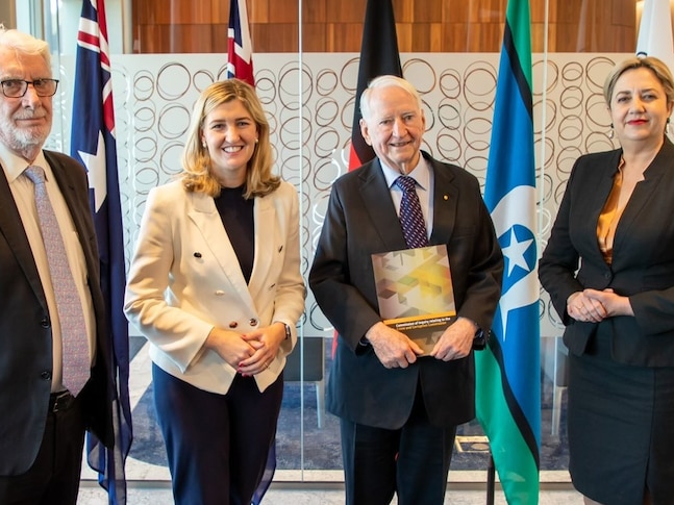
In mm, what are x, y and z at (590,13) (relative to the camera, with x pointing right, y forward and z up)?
(1184, 3151, 1123)

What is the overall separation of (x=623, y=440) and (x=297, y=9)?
7.45 ft

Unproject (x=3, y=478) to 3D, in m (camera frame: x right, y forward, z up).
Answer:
(-0.81, 1.57, -0.55)

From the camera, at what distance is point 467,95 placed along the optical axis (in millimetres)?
3140

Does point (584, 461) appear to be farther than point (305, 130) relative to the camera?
No

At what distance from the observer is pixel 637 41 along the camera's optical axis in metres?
3.12

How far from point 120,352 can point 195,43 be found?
58.2 inches

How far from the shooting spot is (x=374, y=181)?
2.07m

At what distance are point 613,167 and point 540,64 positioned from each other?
3.62ft

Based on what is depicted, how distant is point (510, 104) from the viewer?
2657 millimetres

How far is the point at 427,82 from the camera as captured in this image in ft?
10.3

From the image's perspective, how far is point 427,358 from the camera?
78.7 inches

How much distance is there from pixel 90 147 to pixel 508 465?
2122 mm

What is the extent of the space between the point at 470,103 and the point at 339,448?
184 cm

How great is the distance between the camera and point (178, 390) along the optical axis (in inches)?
76.5

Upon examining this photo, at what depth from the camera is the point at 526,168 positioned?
2.62 metres

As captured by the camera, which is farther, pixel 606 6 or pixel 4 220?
pixel 606 6

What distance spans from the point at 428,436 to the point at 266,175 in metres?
0.95

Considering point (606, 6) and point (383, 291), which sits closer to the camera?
point (383, 291)

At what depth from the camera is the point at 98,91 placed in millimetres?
2637

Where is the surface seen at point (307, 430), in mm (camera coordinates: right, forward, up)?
(-155, 3469, -937)

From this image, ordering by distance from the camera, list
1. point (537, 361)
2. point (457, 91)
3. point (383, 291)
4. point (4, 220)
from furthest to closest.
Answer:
1. point (457, 91)
2. point (537, 361)
3. point (383, 291)
4. point (4, 220)

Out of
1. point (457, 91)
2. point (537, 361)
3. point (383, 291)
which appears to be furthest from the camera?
point (457, 91)
